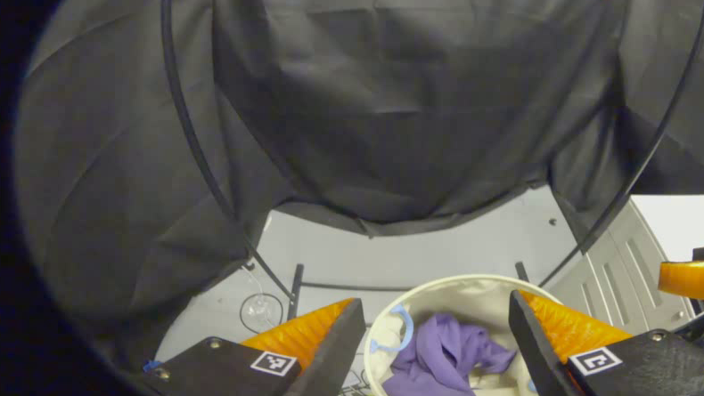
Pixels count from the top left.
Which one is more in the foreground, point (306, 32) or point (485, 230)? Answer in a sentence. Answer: Comparing how far point (306, 32) and point (485, 230) are from the camera, the nearer is point (306, 32).
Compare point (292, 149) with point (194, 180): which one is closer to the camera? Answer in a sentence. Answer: Point (292, 149) and point (194, 180) differ in depth, and the closer of them is point (194, 180).
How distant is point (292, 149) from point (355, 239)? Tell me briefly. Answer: Point (355, 239) and point (292, 149) are 46.2 centimetres apart.
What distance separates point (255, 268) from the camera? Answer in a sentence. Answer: The distance from the camera to point (255, 268) comes out to 106.2 centimetres.
